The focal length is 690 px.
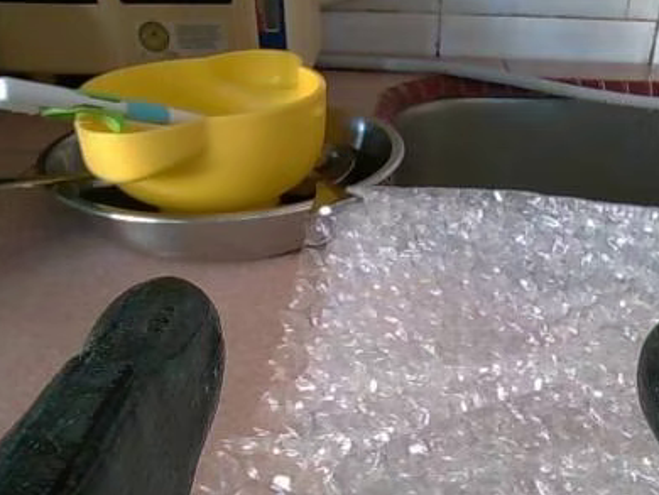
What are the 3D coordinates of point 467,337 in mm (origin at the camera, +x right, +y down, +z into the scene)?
(40, 26, 195)

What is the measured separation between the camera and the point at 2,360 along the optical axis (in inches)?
9.18

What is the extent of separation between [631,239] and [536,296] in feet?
0.147

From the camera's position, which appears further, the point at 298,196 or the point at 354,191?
the point at 298,196

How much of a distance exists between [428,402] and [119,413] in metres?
0.118

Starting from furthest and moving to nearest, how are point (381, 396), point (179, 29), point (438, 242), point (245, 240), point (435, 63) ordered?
point (435, 63) > point (179, 29) > point (245, 240) > point (438, 242) > point (381, 396)

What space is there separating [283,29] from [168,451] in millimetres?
414

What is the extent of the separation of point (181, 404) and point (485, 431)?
10.2cm

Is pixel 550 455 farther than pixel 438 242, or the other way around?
pixel 438 242

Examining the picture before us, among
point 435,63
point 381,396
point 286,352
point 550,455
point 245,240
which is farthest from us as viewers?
point 435,63

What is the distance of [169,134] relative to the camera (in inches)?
10.34

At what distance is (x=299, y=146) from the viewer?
0.297 m

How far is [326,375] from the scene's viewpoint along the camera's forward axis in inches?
7.43

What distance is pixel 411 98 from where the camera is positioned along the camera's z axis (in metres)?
0.531

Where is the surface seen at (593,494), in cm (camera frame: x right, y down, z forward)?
(6.0, 5.6, 14.6)

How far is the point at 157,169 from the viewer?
0.875 feet

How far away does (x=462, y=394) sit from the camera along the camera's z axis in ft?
0.579

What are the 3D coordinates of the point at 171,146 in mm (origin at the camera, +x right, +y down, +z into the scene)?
(-59, -38, 264)

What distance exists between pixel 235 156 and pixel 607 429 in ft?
0.587

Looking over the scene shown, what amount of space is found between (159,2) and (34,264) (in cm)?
23.0

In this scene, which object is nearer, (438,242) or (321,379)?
(321,379)

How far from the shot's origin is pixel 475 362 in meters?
0.186

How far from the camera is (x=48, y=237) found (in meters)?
0.312
